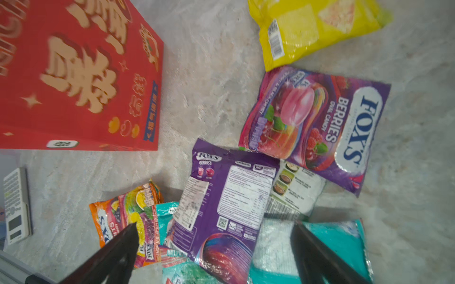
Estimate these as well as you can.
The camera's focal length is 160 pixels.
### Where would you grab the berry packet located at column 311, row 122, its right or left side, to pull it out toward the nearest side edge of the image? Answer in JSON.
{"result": "right"}

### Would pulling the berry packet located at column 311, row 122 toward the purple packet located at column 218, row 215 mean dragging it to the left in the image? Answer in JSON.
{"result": "yes"}

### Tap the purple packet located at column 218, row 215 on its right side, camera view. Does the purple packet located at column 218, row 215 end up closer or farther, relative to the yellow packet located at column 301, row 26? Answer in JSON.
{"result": "farther"}

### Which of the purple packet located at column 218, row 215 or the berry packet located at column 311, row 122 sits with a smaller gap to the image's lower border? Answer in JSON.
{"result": "the purple packet"}

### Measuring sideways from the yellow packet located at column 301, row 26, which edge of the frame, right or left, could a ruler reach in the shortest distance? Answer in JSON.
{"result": "right"}

